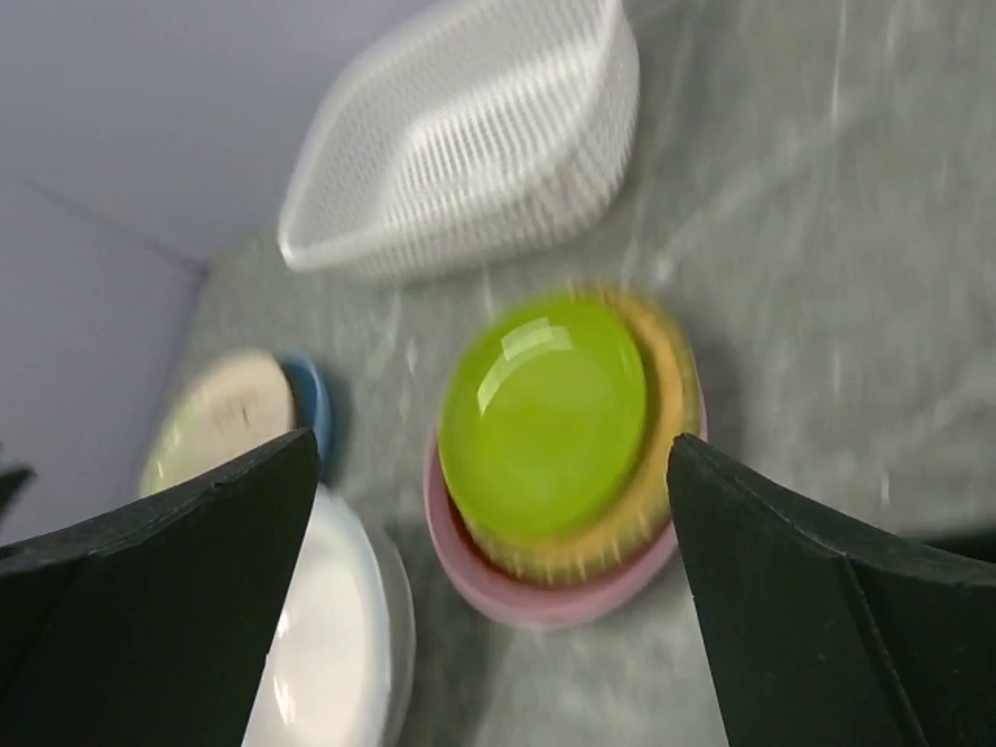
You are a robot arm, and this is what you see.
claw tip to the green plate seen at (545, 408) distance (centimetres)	23.2
